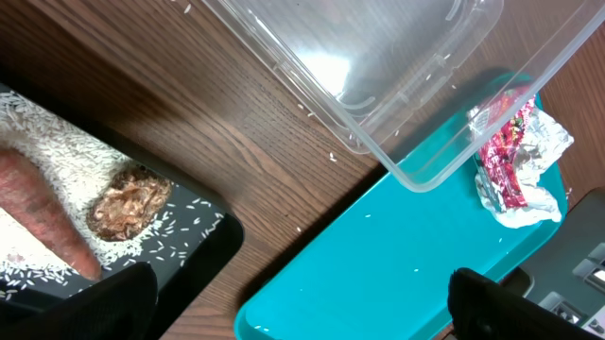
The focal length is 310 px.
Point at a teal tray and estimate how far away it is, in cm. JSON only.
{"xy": [360, 288], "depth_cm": 37.6}
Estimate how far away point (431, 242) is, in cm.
38.3
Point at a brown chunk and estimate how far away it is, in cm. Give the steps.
Position in the image: (125, 209)
Edges: (108, 190), (151, 221)
Apparent size = √((151 - 108)² + (221 - 190)²) = 53 px
True size ≈ 3.6 cm
Distance from the camera = focal length × true size / apparent size = 310 × 3.6 / 53 = 21.1 cm
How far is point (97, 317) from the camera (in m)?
0.07
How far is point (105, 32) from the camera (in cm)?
19.4
